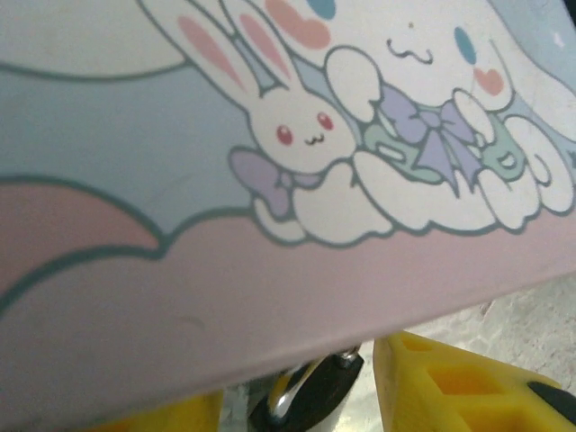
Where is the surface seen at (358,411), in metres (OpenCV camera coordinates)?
(0.022, 0.064, 0.115)

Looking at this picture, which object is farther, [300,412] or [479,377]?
[300,412]

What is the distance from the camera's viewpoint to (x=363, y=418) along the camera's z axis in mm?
115

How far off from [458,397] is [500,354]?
0.402 feet

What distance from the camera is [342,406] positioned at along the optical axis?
0.337 feet

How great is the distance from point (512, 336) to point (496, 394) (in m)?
0.128

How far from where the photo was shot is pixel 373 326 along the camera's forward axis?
61mm

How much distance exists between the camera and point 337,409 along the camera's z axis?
102 mm

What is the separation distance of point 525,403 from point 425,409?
0.016 m

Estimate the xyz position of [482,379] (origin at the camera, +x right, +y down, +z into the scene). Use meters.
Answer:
(0.037, 0.032, 0.069)

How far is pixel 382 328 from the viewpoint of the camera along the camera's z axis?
62mm

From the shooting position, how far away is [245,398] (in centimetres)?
9.9

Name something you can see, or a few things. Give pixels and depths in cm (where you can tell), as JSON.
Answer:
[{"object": "black padlock", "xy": [310, 391], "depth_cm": 9.7}, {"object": "light-blue cartoon tin", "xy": [288, 180]}]

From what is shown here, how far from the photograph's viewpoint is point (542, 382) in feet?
0.212

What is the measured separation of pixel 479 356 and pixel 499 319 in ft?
0.366

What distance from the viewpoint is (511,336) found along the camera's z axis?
167mm
